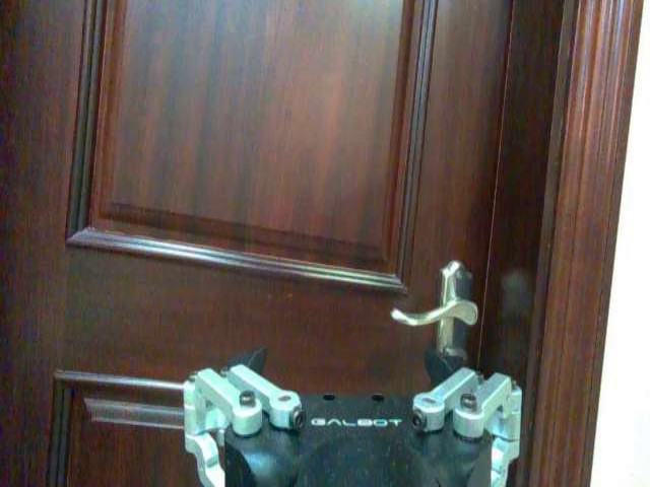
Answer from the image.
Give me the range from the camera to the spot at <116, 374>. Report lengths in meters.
0.436
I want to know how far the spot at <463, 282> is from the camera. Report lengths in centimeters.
46.7
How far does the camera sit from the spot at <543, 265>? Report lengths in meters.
0.387
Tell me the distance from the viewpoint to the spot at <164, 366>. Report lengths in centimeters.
44.3
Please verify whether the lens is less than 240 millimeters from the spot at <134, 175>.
No
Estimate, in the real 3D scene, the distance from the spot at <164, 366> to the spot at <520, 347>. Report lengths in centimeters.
45.6
